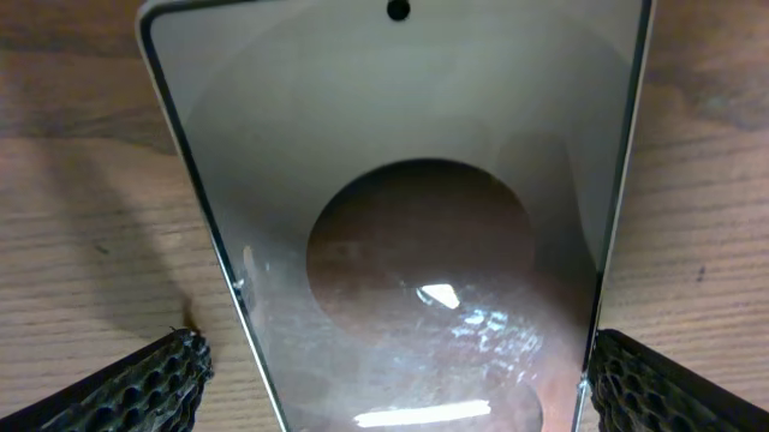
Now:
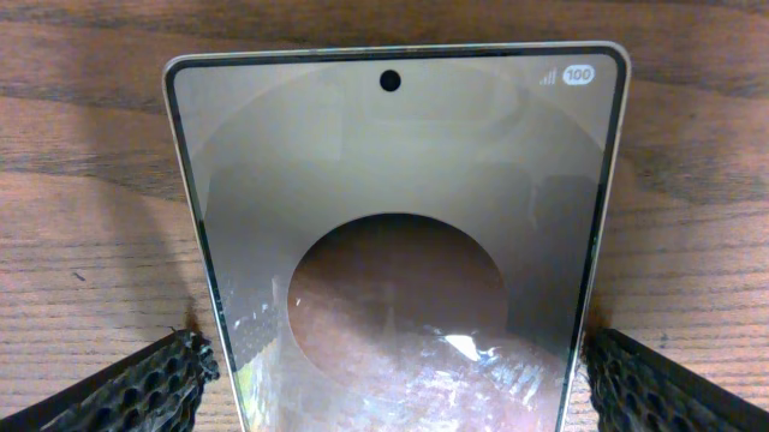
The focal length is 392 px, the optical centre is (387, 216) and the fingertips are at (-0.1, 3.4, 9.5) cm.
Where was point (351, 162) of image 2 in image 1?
[361, 107]
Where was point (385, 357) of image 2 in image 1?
[412, 312]
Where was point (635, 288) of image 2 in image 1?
[676, 223]
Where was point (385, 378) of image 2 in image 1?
[413, 332]
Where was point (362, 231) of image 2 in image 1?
[378, 183]
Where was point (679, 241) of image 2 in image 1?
[724, 172]
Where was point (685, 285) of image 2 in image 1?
[726, 216]
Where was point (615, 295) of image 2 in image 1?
[656, 232]
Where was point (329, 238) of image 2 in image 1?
[344, 195]
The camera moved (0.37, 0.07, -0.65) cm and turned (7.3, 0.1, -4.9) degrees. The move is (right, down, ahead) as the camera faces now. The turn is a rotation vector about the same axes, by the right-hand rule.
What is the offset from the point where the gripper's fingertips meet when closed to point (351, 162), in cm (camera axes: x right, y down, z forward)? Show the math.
Match in image 1: (361, 107)
Lens distortion: small
With the camera's turn undone = (361, 107) rotated by (-7.3, -0.1, 4.9) degrees = (368, 157)
Disparity in x = 368 - 351 = 17 px
Pixels from centre = 368 - 387 = -19 px
Depth = (focal length × move right - pixels from centre × move ahead) / disparity = (392 × 0.37 - (-19) × (-0.65)) / 17 = (145.04 - 12.35) / 17 = 132.69 / 17 = 7.8 cm
Right of the camera = (x - centre x) × depth / focal length = (351 - 387) × 7.8 / 392 = -0.7 cm
Down from the camera = (y - centre y) × depth / focal length = (162 - 216) × 7.8 / 392 = -1.1 cm
Offset = (right, down, depth) - fingertips = (-0.7, -1.1, 7.8) - (-0.1, 3.4, 9.5) = (-0.6, -4.5, -1.7) cm
Would closing now pinch that exact spot? no
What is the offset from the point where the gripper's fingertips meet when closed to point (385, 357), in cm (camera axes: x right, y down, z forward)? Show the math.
Match in image 1: (412, 312)
Lens distortion: small
With the camera's turn undone = (412, 312) rotated by (-7.3, -0.1, 4.9) degrees = (402, 369)
Disparity in x = 402 - 385 = 17 px
Pixels from centre = 402 - 387 = 15 px
Depth = (focal length × move right - pixels from centre × move ahead) / disparity = (392 × 0.37 - 15 × (-0.65)) / 17 = (145.04 - (-9.75)) / 17 = 154.79 / 17 = 9.1 cm
Right of the camera = (x - centre x) × depth / focal length = (385 - 387) × 9.1 / 392 = 0.0 cm
Down from the camera = (y - centre y) × depth / focal length = (357 - 216) × 9.1 / 392 = 3.3 cm
Offset = (right, down, depth) - fingertips = (0.0, 3.3, 9.1) - (-0.1, 3.4, 9.5) = (0.1, -0.1, -0.4) cm
Would closing now pinch that exact spot? yes
